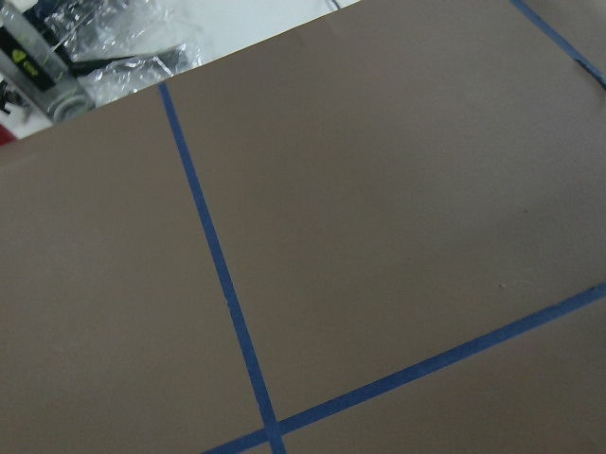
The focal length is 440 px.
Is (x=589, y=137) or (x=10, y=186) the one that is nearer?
(x=589, y=137)

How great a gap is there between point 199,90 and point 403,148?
23.8 centimetres

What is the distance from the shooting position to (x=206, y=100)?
0.48m

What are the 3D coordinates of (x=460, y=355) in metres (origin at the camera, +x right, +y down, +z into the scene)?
(0.118, 0.094, 0.330)

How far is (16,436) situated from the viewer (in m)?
0.35

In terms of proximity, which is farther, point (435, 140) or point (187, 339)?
point (435, 140)

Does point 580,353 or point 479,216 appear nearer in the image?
point 580,353

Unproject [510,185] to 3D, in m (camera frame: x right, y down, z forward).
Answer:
(0.181, -0.038, 0.385)

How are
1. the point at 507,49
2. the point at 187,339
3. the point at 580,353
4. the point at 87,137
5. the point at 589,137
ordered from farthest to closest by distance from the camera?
the point at 87,137, the point at 507,49, the point at 589,137, the point at 187,339, the point at 580,353

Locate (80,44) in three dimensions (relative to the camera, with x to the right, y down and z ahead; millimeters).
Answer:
(-332, -275, 652)

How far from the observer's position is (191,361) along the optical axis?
35.8 centimetres

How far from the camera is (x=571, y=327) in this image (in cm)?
32.6

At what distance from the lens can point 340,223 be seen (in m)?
0.39

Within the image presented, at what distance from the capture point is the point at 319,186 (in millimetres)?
414

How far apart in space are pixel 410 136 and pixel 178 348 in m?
0.28

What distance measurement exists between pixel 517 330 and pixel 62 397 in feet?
1.20

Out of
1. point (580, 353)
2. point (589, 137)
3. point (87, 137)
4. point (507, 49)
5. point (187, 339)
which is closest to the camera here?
point (580, 353)

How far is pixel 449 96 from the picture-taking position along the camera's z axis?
1.437 ft

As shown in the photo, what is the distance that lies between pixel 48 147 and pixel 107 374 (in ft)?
0.90

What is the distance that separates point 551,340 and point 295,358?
191 mm

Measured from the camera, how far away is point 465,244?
0.37m

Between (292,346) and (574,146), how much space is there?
305 millimetres

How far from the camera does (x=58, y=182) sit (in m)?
0.46
